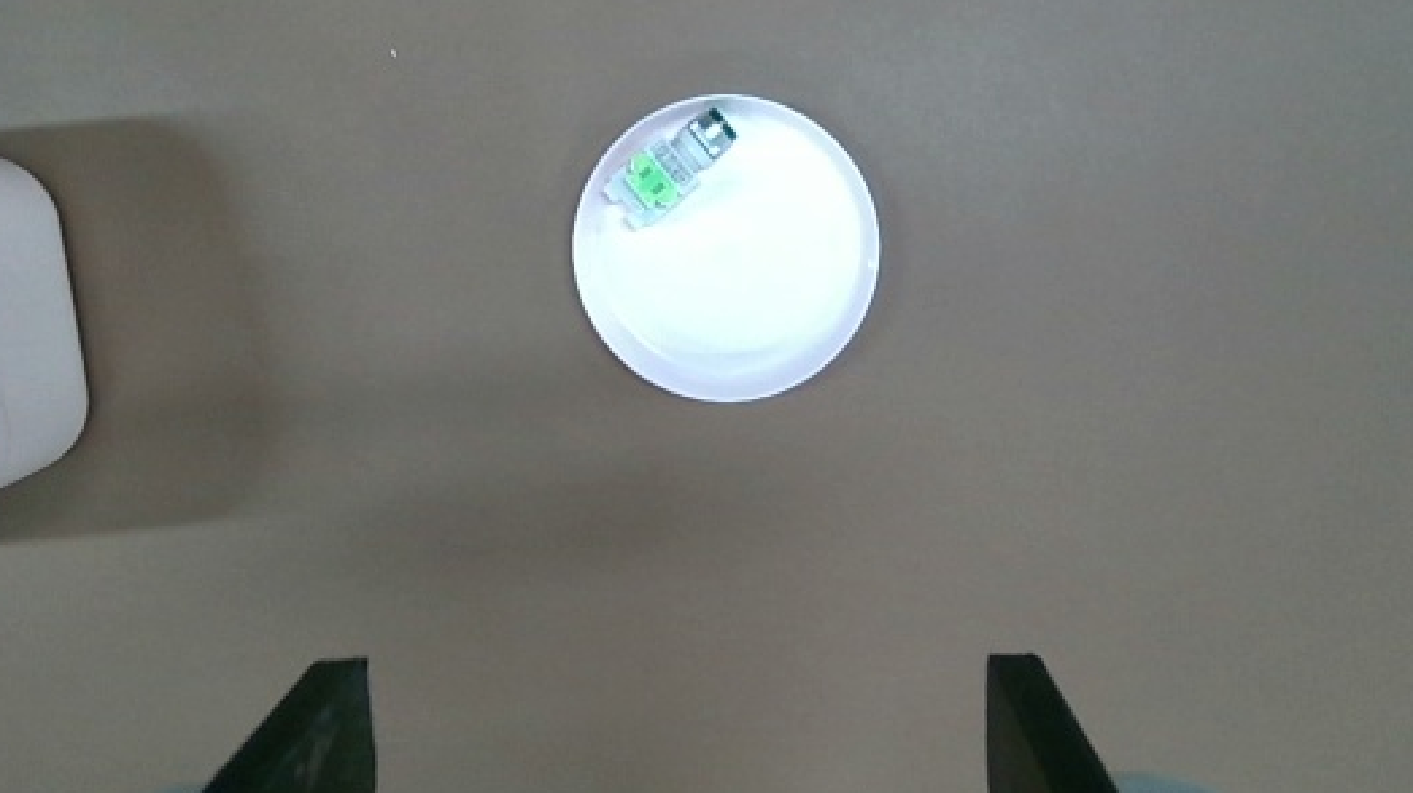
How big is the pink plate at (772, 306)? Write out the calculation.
Real span ≈ 18.8 cm
Edge pixels: (657, 387), (795, 112)
Span in the image = sqrt((795 - 657)^2 + (387 - 112)^2) = 308 px
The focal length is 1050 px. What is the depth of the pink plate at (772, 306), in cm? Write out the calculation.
Distance = focal length * real span / span in the image = 1050 * 18.8 / 308 = 64.1 cm
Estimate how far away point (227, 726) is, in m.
0.678
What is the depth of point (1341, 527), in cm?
65.7
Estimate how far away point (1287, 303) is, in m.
0.645
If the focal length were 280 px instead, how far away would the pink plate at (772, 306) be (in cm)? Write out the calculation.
Distance = focal length * real span / span in the image = 280 * 18.8 / 308 = 17.1 cm
